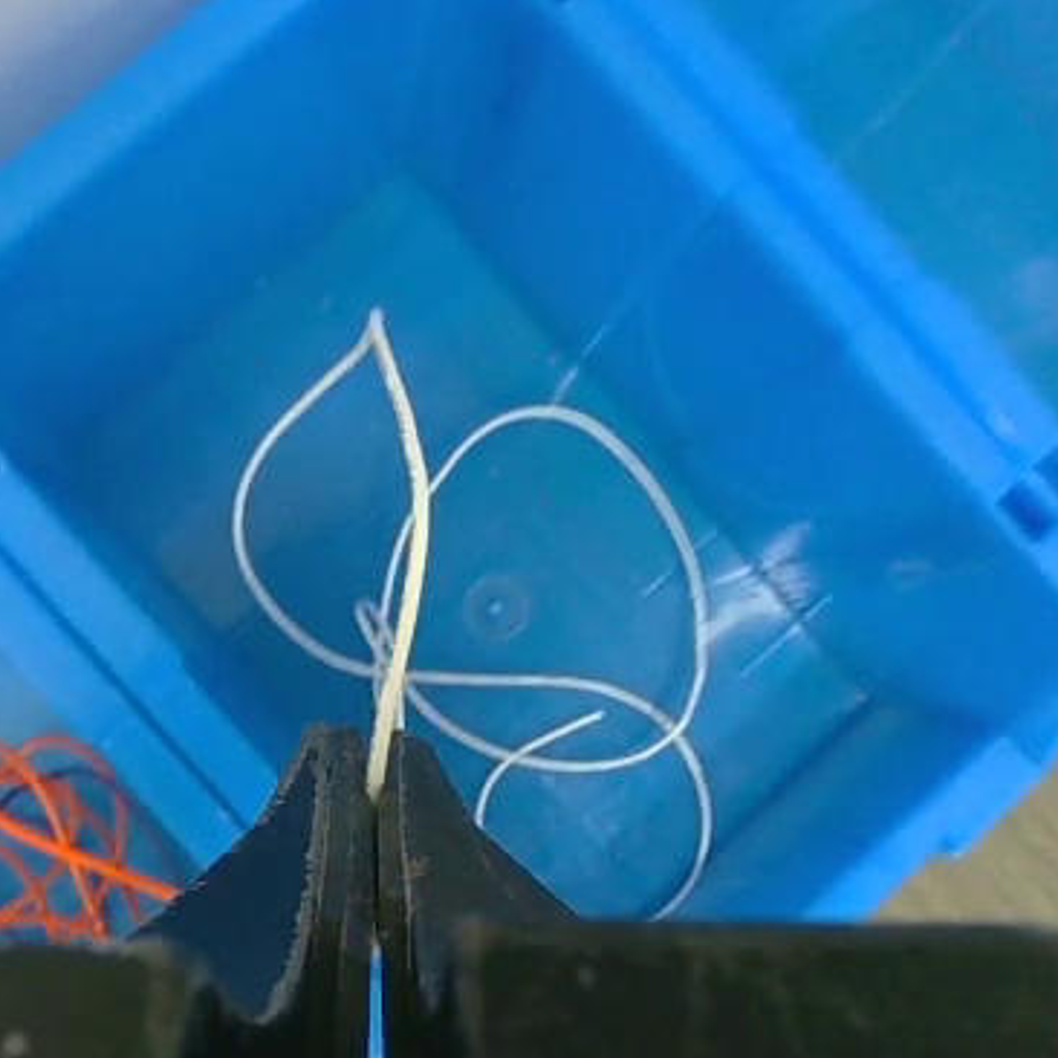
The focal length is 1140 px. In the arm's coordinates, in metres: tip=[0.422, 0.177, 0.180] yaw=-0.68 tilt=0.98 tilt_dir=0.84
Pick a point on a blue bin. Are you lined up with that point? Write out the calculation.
Blue bin: at (692, 189)
Going straight down, the gripper lands at: (331, 753)
Gap right in the picture: about 0.065 m
Gap up in the picture: about 0.108 m
Picture right, in the arm's axes = (cos(yaw), sin(yaw)) = (cos(-0.68), sin(-0.68)) = (0.778, -0.629)
Picture up, in the arm's axes = (-sin(yaw), cos(yaw)) = (0.629, 0.778)
Move = gap right * picture right + gap up * picture up = 0.065 * (0.778, -0.629) + 0.108 * (0.629, 0.778) = (0.119, 0.043) m
Goal = tip + move = (0.422, 0.177) + (0.119, 0.043) = (0.541, 0.220) m
Length of the move = sqrt(0.119^2 + 0.043^2) = 0.127 m
Lined up (within 0.02 m)? 0.127 >= 0.02, so no
